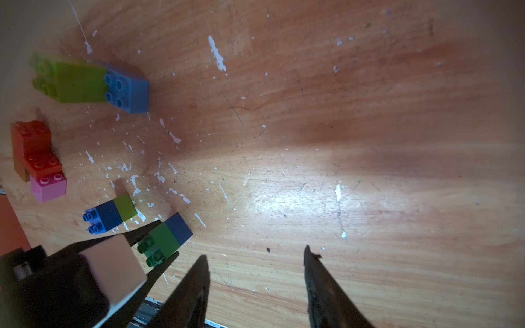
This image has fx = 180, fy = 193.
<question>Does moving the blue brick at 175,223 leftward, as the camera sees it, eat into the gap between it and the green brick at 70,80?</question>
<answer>yes</answer>
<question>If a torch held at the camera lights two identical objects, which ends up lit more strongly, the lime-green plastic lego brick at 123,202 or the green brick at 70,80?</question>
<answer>the green brick</answer>
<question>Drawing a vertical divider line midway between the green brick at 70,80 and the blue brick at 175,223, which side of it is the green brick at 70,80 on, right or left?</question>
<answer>left</answer>
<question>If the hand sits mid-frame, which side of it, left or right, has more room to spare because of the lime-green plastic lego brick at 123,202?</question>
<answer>right</answer>
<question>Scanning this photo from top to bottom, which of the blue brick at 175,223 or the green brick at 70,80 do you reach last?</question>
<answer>the blue brick</answer>
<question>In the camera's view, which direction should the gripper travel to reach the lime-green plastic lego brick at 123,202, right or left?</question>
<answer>left</answer>
